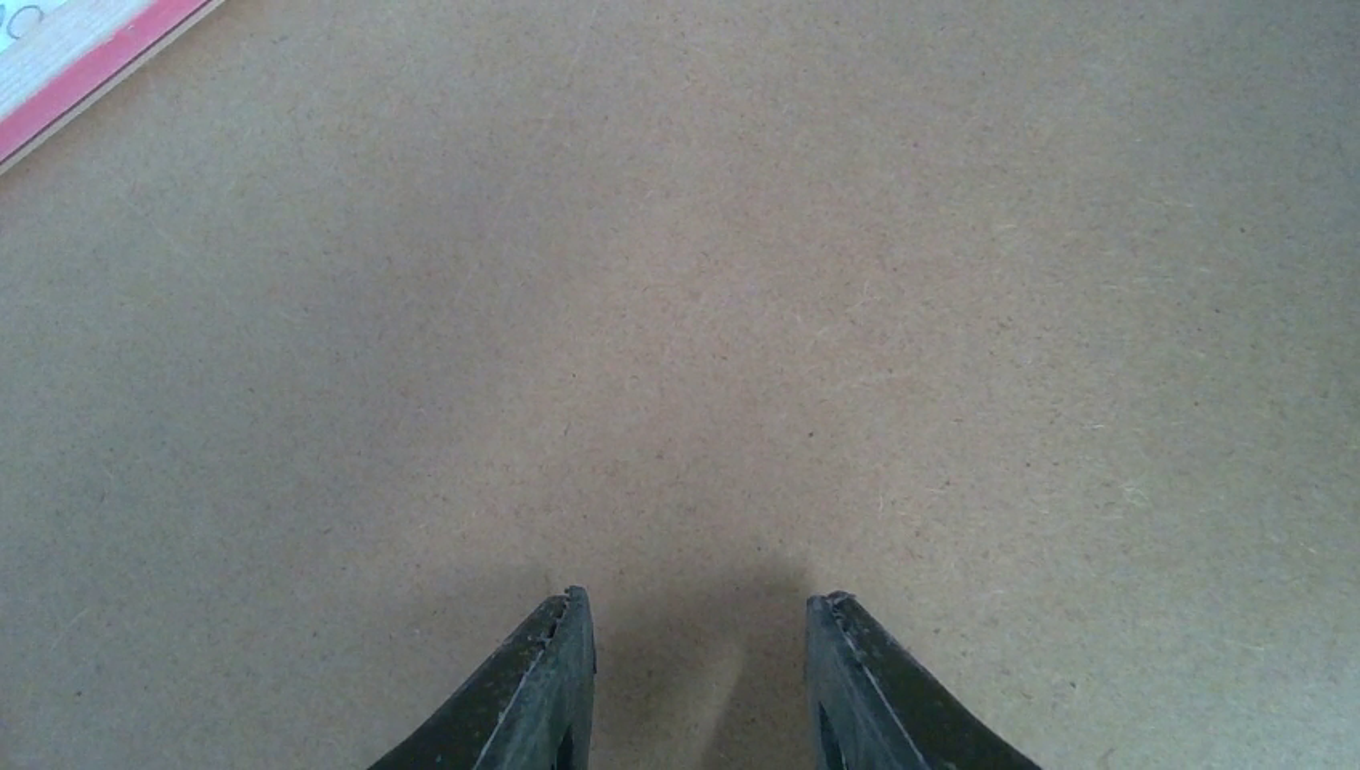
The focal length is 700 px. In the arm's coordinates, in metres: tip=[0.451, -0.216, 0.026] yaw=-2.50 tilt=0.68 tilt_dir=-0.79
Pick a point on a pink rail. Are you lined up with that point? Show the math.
Pink rail: pixel (97, 81)
Where the gripper would land if lowered vertically: (709, 621)
Error right in the picture ≈ -0.134 m
Error up in the picture ≈ 0.114 m
Picture right, in the arm's axes = (cos(yaw), sin(yaw)) = (cos(-2.50), sin(-2.50)) = (-0.801, -0.598)
Picture up, in the arm's axes = (-sin(yaw), cos(yaw)) = (0.598, -0.801)
Move = error right × picture right + error up × picture up = -0.134 × (-0.801, -0.598) + 0.114 × (0.598, -0.801) = (0.176, -0.011) m
Goal = tip + move = (0.451, -0.216) + (0.176, -0.011) = (0.627, -0.227) m
Distance to move = √(0.176² + (-0.011)²) = 0.176 m
Lined up (within 0.02 m)? 0.176 ≥ 0.02, so no
